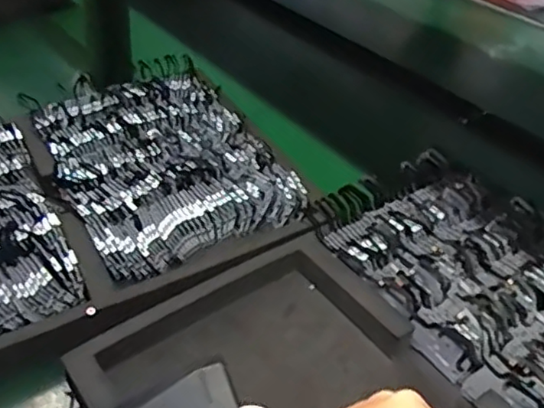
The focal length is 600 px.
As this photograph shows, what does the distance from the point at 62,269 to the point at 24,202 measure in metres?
0.096

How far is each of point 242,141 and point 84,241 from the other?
198mm

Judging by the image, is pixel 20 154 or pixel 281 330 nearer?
pixel 281 330

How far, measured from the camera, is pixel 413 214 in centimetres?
54.3

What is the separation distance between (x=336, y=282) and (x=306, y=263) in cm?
3.0

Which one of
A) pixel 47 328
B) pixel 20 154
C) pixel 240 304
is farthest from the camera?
pixel 20 154

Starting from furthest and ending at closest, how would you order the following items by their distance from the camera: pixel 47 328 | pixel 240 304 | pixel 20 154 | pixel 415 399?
pixel 20 154
pixel 240 304
pixel 47 328
pixel 415 399

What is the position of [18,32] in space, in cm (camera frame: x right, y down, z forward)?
(-38.2, -25.8, 86.0)

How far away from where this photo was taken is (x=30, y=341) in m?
0.430

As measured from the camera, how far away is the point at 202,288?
0.458 m

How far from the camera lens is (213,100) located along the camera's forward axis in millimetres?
655

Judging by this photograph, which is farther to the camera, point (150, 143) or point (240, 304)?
point (150, 143)

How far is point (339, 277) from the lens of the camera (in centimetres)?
48.6

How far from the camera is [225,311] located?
477mm

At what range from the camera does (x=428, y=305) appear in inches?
18.33

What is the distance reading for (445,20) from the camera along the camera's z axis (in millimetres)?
1140

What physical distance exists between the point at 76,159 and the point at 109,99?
0.104m

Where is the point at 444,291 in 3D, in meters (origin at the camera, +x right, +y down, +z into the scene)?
(0.130, 0.066, 0.482)

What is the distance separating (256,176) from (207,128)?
88mm

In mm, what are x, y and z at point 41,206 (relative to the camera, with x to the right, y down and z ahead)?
(-209, 2, 526)

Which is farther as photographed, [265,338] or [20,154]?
[20,154]

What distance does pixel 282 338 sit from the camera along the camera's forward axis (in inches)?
18.51

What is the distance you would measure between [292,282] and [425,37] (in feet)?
2.693
